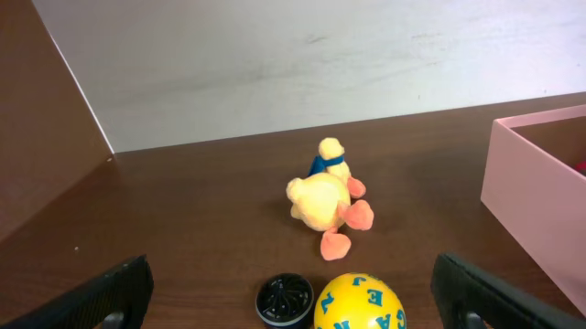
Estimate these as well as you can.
In this image, the depth of the point at column 15, row 76 is roughly 53.3 cm.
Of the point at column 179, row 42 and the point at column 189, row 213, the more distant from the viewpoint is the point at column 179, row 42.
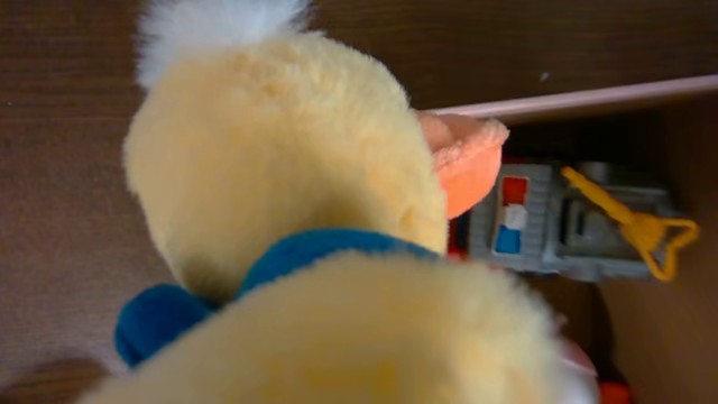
In this image, the depth of the point at column 611, row 202 is roughly 13.3 cm.
Of the point at column 470, row 233 and the point at column 514, row 74, the more distant from the viewpoint is the point at column 514, row 74.
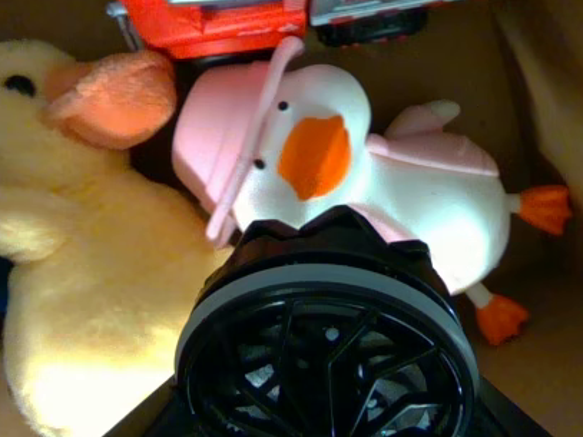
In this image, the depth of the point at column 365, row 307 is roughly 7.2 cm.
Of the point at column 159, row 291 and the point at column 552, row 303, the more distant from the viewpoint is the point at column 552, row 303.
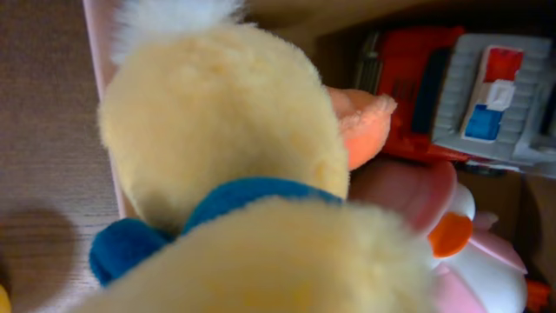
In this image, the depth of the point at column 404, row 62 is roughly 12.0 cm.
Of the point at column 461, row 298 and the point at column 62, row 92, the more distant from the viewpoint is the point at column 62, row 92.
